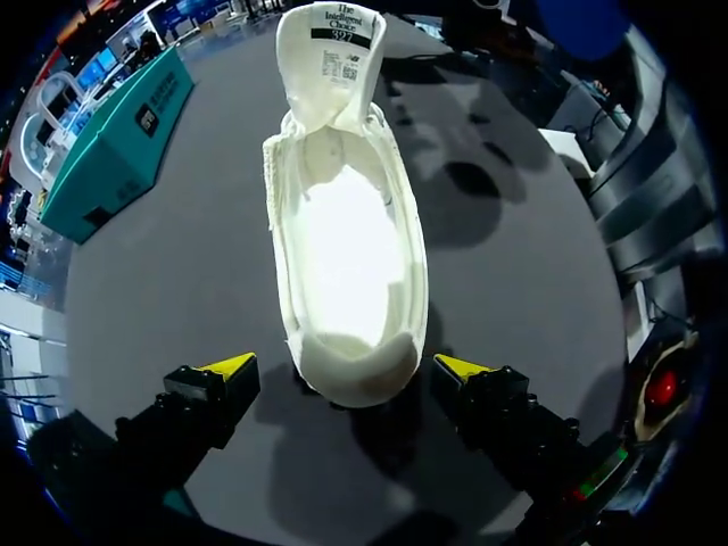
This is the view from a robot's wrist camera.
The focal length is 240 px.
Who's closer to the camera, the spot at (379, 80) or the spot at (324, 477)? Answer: The spot at (324, 477).
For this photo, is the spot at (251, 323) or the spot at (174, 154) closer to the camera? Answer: The spot at (251, 323).
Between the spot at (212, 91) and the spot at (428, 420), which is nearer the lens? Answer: The spot at (428, 420).
